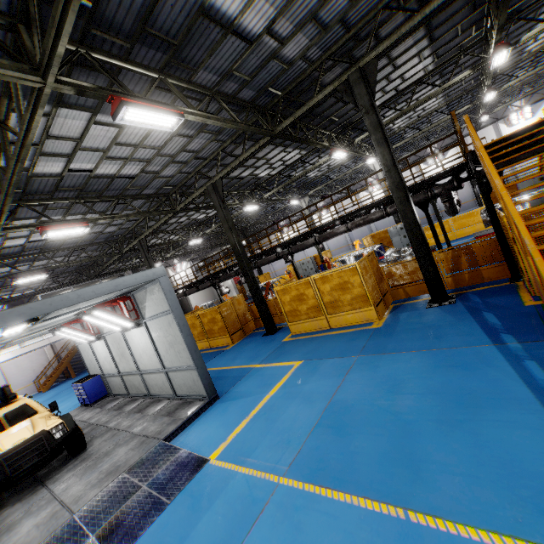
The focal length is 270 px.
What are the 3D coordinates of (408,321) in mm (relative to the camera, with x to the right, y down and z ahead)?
(4322, 1575, 8617)

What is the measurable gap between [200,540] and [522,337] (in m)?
6.97

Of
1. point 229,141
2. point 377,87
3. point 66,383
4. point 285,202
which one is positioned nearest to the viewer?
point 229,141

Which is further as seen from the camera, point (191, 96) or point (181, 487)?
point (191, 96)

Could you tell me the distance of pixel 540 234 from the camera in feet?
17.0

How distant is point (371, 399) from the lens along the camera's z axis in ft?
18.4

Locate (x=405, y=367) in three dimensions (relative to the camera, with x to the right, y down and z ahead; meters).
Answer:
(3.06, 2.20, 6.25)

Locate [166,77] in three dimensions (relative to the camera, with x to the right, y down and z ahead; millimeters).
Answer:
(-2824, -5183, 7258)

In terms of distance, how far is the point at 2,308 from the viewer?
84.4 feet

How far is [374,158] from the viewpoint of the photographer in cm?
2130

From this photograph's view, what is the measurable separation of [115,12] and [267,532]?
9432 millimetres

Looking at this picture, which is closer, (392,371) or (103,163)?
(392,371)

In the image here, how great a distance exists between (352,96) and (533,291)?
25.5 feet

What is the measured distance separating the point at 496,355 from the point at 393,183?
5714 mm

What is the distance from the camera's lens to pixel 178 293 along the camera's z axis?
82.9 ft

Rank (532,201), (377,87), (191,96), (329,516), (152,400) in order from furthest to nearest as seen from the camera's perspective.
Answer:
(532,201) > (377,87) > (152,400) > (191,96) > (329,516)

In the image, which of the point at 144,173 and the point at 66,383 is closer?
the point at 144,173

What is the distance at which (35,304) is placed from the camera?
5.90 m

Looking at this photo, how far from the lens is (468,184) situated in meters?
31.7

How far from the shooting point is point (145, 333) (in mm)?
9656

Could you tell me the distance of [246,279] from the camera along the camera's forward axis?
13.7 metres

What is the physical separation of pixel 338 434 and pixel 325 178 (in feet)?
89.1

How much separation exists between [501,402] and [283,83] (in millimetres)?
10965
